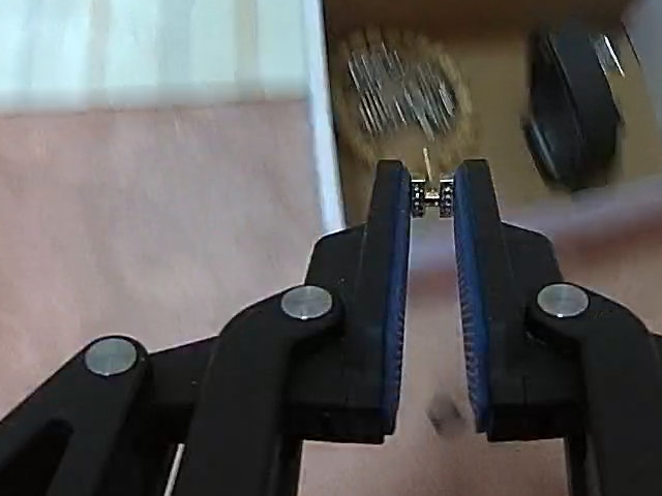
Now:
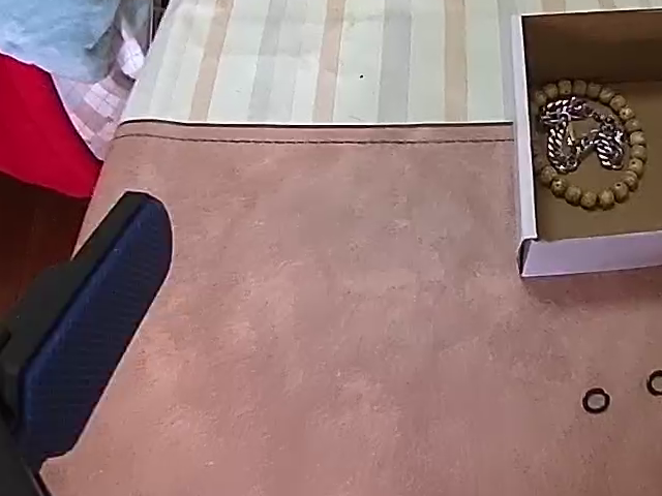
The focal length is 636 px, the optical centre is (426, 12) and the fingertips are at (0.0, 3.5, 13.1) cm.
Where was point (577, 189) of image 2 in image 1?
[394, 159]
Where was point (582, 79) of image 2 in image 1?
[396, 26]
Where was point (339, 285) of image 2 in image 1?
[128, 290]
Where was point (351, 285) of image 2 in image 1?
[141, 289]
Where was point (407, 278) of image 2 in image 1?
[202, 278]
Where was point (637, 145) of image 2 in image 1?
[465, 105]
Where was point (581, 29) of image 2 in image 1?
out of view
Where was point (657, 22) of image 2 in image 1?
out of view
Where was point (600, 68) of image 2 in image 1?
[418, 15]
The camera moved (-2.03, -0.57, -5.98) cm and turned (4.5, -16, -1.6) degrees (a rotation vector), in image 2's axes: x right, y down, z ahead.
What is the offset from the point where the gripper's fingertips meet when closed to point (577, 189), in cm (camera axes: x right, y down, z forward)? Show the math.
Match in image 1: (394, 159)
Lens distortion: too large to triangulate
Depth ~ 32.9 cm
Right of the camera ~ 8.2 cm
Down from the camera ~ 9.6 cm
Offset = (right, down, depth) - fingertips = (8.2, 9.6, 32.9) - (0.0, 3.5, 13.1) = (8.2, 6.1, 19.8) cm
Would the fingertips close on that exact spot? no
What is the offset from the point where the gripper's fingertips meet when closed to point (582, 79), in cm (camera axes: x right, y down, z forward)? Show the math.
Match in image 1: (396, 26)
Lens distortion: small
Corrected for the turn = (396, 26) rotated by (-4.5, 16, 1.6) degrees = (576, 79)
Shift in x = 576 - 582 = -6 px, too small to triangulate
Depth ~ 36.9 cm
Right of the camera ~ 9.3 cm
Down from the camera ~ 4.0 cm
Offset = (right, down, depth) - fingertips = (9.3, 4.0, 36.9) - (0.0, 3.5, 13.1) = (9.3, 0.5, 23.8) cm
Would the fingertips close on that exact spot? no
